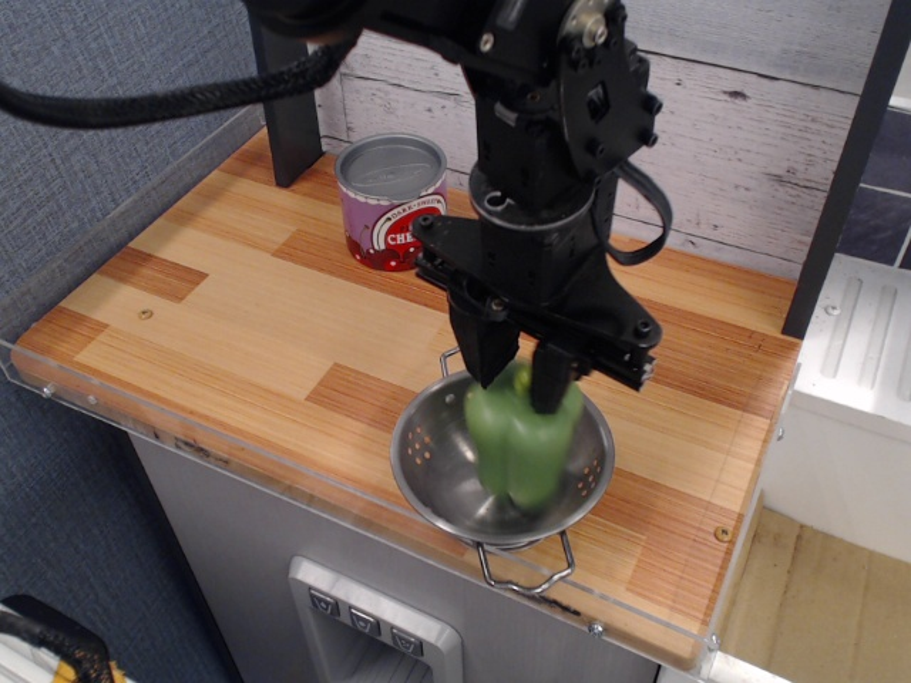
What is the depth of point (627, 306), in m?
0.297
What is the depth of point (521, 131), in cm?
24.3
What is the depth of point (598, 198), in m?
0.291
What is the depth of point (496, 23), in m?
0.192
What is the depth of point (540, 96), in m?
0.244
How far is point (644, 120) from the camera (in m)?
0.256
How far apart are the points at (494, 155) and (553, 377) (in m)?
0.094
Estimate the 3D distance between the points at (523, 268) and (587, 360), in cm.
4.8
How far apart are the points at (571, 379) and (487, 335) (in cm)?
4.3
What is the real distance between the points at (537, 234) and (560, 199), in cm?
1.3
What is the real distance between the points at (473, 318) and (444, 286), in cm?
2.3
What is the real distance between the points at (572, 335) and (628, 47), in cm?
11.1
